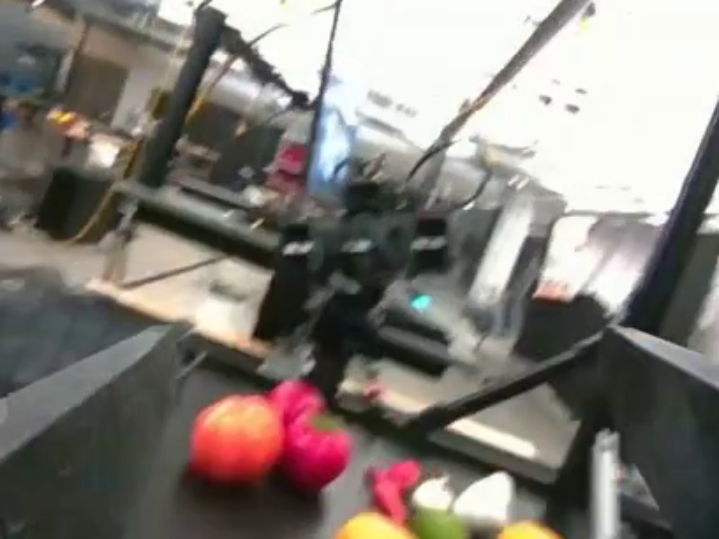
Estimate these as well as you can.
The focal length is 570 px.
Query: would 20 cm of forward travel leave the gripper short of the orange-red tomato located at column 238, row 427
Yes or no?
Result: Yes
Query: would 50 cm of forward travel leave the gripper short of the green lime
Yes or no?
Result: No
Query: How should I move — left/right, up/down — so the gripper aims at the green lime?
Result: 7 cm right; 34 cm down
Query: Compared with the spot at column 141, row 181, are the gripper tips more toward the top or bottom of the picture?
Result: Bottom
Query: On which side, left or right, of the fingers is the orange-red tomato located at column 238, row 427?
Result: Left
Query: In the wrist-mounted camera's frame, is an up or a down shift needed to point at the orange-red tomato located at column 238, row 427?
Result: Down
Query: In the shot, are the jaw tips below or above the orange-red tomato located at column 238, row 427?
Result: Above
